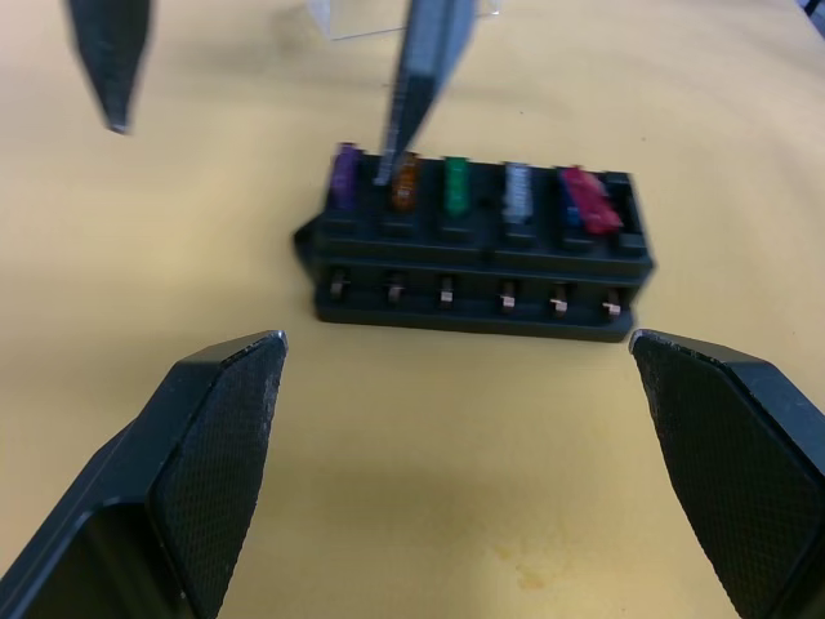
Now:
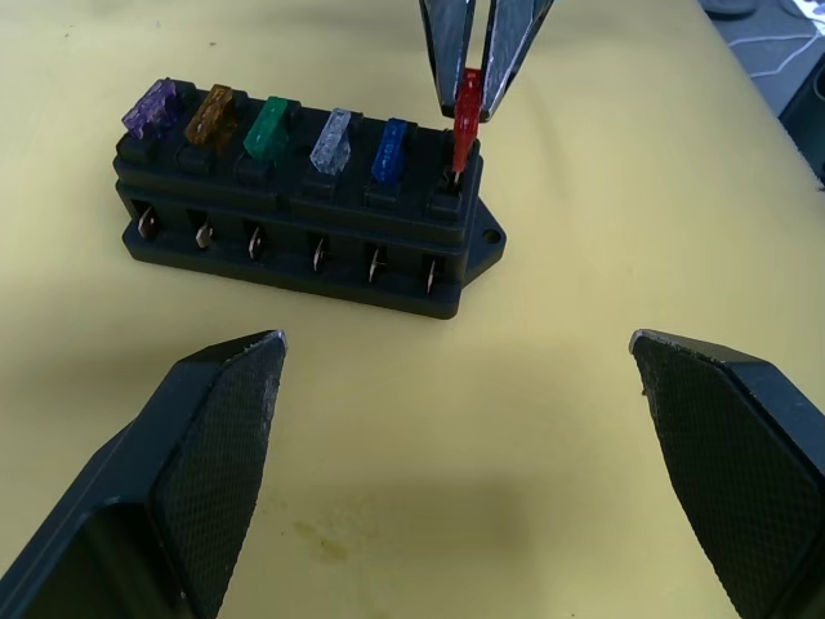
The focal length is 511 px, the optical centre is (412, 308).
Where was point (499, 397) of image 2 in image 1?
hidden
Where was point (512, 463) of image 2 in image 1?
hidden
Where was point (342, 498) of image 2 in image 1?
[536, 526]
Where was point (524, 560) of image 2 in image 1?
hidden
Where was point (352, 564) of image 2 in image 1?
[550, 592]
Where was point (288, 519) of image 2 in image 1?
[486, 540]
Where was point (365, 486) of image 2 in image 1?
[557, 517]
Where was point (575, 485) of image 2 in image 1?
hidden
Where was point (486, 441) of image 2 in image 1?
hidden
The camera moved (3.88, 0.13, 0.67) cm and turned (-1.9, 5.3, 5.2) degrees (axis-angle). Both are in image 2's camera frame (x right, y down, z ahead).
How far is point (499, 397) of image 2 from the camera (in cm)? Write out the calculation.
Match in image 1: hidden, so can't triangulate
Depth ~ 13.3 cm
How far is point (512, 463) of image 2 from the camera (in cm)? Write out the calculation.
Match in image 1: hidden, so can't triangulate
Depth ~ 12.2 cm
